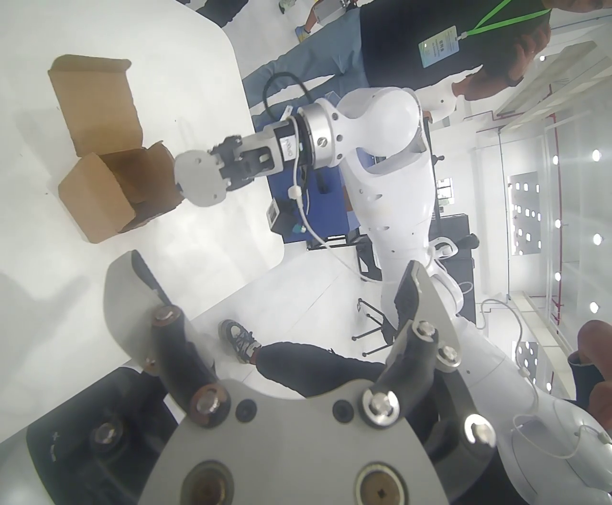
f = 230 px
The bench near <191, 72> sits 43.5 centimeters from the camera.
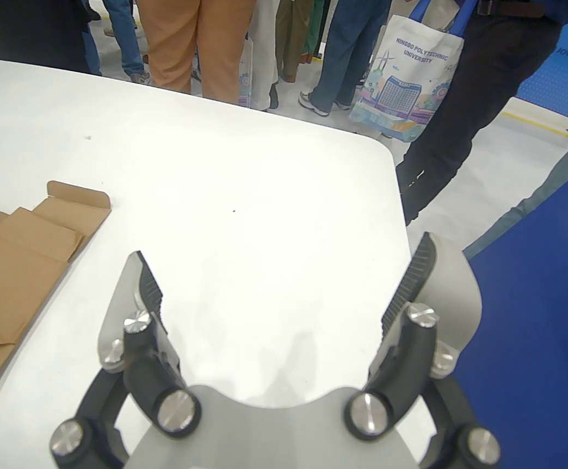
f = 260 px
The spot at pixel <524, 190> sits 168.4 centimeters from the camera.
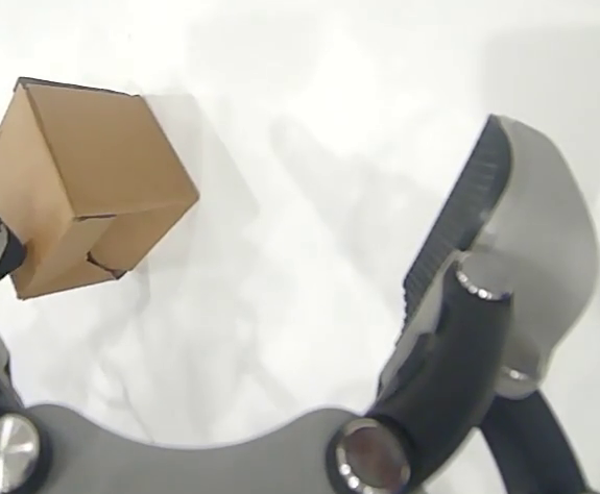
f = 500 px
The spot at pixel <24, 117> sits 22.5 centimeters from the camera.
